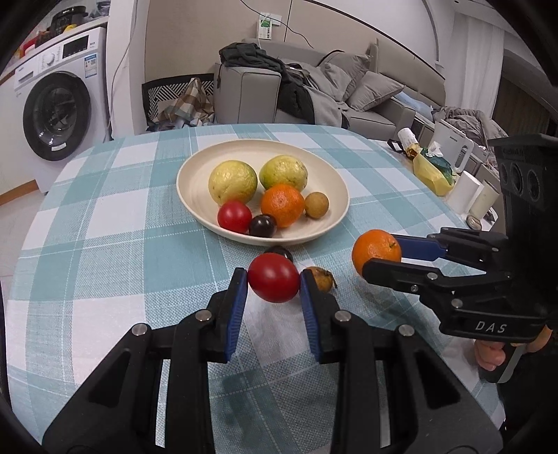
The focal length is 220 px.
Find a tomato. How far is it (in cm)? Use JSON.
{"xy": [274, 278], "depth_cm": 11.5}
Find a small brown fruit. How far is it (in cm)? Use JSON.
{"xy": [316, 204], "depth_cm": 21.4}
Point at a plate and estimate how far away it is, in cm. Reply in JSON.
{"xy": [192, 177], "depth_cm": 24.3}
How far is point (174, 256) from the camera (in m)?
0.174
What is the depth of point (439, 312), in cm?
8.2
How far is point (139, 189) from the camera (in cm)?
23.3
